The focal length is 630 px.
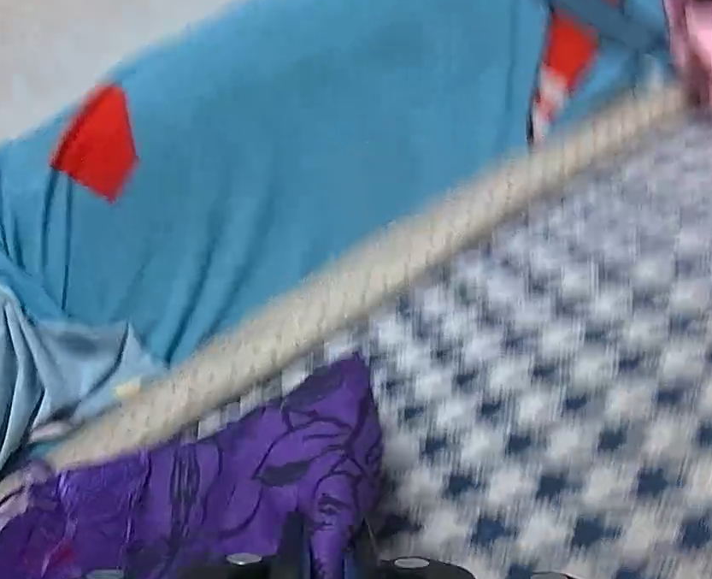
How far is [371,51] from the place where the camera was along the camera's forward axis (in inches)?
13.65

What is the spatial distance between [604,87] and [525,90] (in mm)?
57

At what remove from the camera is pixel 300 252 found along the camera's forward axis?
0.347m

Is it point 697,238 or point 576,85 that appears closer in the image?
point 697,238

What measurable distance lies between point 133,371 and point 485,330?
7.34 inches

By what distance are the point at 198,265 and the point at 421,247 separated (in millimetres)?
119

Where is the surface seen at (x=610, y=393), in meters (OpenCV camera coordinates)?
(0.090, 0.034, 0.209)

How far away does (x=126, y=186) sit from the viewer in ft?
1.079

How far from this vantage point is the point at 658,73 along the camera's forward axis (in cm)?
37.5

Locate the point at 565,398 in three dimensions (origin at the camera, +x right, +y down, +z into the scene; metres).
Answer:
(0.075, 0.037, 0.217)

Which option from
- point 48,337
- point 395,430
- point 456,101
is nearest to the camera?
point 395,430

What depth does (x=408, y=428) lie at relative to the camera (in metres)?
0.242

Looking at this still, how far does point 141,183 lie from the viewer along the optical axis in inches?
12.99

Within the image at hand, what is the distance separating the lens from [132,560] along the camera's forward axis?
23.1cm

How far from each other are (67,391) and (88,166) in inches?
4.89

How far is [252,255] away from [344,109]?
0.096 m

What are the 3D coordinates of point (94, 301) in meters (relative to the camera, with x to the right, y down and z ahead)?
(-0.143, 0.004, 0.329)

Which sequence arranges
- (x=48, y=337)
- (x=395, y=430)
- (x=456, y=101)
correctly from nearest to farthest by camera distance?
(x=395, y=430) < (x=48, y=337) < (x=456, y=101)

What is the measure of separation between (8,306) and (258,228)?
14.4 centimetres

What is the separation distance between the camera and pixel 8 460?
31.5 cm

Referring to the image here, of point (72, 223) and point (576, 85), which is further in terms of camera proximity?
point (576, 85)

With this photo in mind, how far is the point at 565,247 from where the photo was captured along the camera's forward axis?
11.29 inches

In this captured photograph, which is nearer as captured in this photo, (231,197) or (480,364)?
(480,364)
